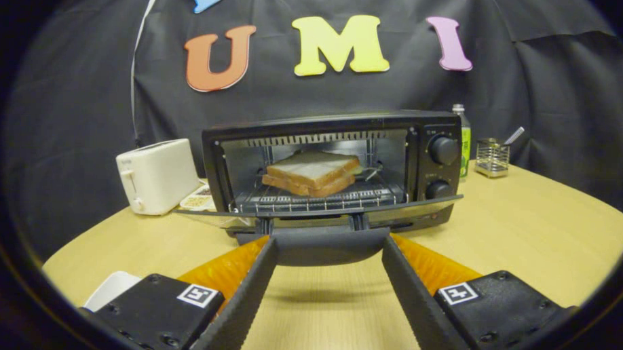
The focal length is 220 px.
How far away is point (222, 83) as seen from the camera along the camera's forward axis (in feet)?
2.388

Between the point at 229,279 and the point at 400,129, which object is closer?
the point at 229,279

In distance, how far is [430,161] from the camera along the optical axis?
250mm

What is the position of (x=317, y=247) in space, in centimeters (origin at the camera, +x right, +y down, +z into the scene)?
(0.4, 5.8, 14.4)

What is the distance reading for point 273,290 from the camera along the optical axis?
0.203 meters

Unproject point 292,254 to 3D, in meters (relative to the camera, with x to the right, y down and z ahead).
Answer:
(-0.014, 0.067, 0.149)

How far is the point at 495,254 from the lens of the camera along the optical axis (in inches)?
7.27

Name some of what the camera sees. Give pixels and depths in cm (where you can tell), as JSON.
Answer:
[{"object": "green bottle", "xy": [465, 142]}, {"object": "white pop-up toaster", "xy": [157, 176], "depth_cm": 39.5}, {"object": "small patterned plate", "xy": [198, 201], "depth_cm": 45.6}, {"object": "wire rack", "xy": [310, 201]}, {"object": "door handle", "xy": [326, 251], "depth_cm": 14.5}, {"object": "wooden table", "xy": [541, 226]}]

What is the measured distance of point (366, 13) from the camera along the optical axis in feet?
2.038

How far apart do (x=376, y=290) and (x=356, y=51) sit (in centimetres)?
83.4

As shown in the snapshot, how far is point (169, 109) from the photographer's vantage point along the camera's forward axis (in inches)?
29.68

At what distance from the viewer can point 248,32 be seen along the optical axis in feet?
2.189

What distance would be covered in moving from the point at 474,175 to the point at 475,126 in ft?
1.422

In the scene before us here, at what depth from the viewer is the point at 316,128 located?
241 millimetres

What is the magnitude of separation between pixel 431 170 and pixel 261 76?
0.710 meters

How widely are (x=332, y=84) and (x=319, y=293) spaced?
2.420 ft

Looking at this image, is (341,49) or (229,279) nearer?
(229,279)

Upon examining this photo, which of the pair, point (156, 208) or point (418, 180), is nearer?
point (418, 180)
